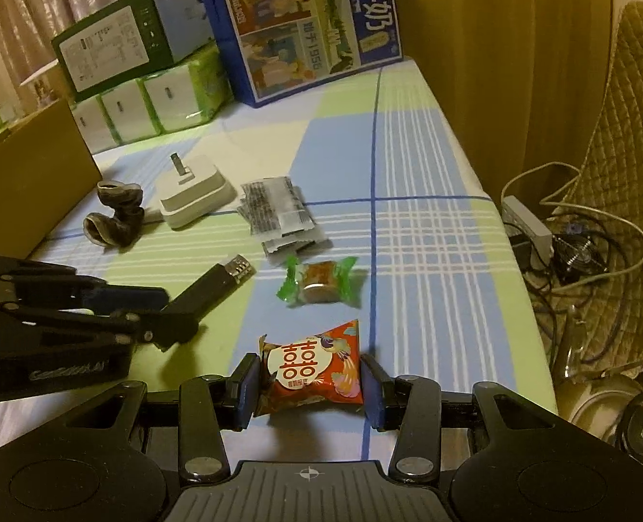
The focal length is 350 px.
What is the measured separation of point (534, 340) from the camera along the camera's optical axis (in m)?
0.163

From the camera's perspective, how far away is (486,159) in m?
0.707

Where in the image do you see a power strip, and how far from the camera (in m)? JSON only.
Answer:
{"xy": [527, 225], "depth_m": 0.557}

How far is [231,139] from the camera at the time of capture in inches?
15.92

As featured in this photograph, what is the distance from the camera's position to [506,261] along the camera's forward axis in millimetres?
207

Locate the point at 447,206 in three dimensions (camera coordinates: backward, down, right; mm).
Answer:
(-252, -41, 93)

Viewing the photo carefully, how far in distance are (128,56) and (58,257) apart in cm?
29.7

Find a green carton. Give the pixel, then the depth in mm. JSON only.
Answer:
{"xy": [122, 42], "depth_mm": 374}

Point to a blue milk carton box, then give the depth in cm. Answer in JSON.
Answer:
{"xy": [310, 15], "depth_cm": 42.2}

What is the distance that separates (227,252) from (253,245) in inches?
0.80

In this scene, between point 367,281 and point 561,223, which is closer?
point 367,281

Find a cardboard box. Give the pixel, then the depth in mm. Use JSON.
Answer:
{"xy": [16, 189], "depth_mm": 289}

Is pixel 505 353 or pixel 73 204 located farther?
pixel 73 204

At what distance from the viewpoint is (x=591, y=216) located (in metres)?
0.579

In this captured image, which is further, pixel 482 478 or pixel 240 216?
pixel 240 216

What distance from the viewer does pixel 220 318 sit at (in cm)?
21.2

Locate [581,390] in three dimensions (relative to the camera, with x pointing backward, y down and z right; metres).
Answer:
(-0.275, 0.126, 0.263)

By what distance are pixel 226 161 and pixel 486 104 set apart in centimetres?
54.6

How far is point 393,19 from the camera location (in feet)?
1.583

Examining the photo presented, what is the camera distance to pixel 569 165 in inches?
26.41

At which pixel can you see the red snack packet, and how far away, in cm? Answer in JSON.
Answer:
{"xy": [313, 368], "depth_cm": 13.2}

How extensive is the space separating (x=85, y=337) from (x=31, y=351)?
0.027 meters
